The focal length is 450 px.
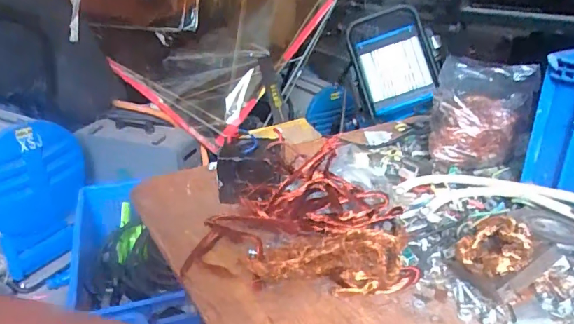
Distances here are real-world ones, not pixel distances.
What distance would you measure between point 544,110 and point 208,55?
1.21m

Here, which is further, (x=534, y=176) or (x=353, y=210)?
(x=534, y=176)

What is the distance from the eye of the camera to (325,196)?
555 mm

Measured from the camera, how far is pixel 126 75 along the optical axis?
160.4 centimetres

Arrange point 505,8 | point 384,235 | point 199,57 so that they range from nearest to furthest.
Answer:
1. point 384,235
2. point 505,8
3. point 199,57

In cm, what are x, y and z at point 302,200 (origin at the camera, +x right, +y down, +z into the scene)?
(1.8, 4.6, 54.2)

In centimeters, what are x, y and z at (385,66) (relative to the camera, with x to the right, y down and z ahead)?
(29.0, -28.0, 133.7)

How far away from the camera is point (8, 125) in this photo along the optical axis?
1.34 meters

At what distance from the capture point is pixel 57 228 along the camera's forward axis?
5.086 ft

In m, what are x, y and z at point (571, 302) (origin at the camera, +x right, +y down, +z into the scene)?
(0.267, 0.132, 0.425)

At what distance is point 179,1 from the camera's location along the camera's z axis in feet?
4.38

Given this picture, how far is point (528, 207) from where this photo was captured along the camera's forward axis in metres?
0.54

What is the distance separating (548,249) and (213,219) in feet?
1.11

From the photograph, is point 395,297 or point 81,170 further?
point 81,170

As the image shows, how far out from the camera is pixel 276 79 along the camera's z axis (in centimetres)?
174.1

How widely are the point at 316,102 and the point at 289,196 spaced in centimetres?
156.4

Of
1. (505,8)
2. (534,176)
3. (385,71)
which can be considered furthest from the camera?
(385,71)

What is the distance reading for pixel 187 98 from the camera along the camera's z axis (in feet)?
5.43

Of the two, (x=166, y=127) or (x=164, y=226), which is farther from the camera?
(x=166, y=127)

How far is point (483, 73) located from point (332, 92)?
1418 mm

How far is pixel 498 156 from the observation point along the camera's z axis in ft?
2.14

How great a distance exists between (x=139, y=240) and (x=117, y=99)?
594 millimetres

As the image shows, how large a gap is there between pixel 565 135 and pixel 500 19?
0.71m
